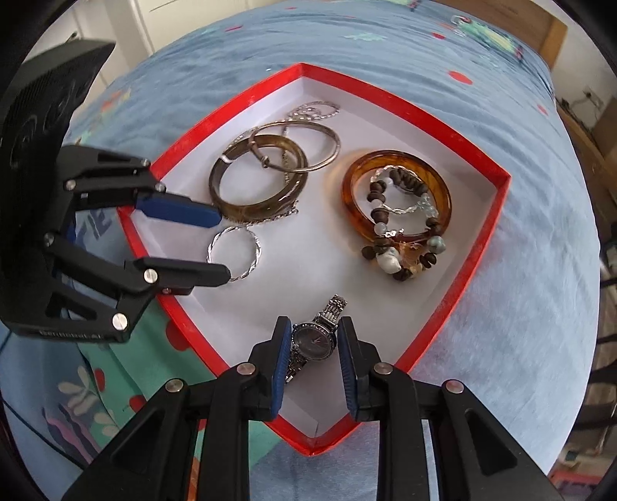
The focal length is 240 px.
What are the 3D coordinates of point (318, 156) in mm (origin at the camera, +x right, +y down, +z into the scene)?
(3, -80, 166)

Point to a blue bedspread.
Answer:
[521,162]

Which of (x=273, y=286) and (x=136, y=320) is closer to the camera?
(x=136, y=320)

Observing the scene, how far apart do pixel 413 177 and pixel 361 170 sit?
3.7 cm

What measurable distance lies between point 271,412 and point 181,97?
0.35 meters

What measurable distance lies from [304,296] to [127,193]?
12.6 cm

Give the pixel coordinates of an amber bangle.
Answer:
(397, 193)

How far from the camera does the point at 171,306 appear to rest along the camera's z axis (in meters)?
0.10

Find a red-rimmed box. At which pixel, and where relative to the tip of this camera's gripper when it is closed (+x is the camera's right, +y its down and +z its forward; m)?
(478,247), offset (0.084, -0.045, -0.027)

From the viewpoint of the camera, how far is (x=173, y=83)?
0.25 metres

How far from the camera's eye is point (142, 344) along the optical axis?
11.8 cm

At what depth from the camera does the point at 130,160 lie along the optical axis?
11.2 cm

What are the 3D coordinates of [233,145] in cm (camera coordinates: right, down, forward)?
(-6.5, -9.4, 16.5)

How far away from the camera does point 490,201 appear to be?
0.13 metres

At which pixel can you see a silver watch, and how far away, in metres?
[313, 339], 0.116 metres

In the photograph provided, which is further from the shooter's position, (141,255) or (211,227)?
(211,227)

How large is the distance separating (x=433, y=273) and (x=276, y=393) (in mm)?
107

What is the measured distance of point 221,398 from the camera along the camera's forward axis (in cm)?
6.0

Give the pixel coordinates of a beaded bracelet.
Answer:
[401, 247]

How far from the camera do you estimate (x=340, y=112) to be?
0.601ft

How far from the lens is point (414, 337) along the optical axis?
0.12 metres

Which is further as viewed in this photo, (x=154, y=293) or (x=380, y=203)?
(x=380, y=203)
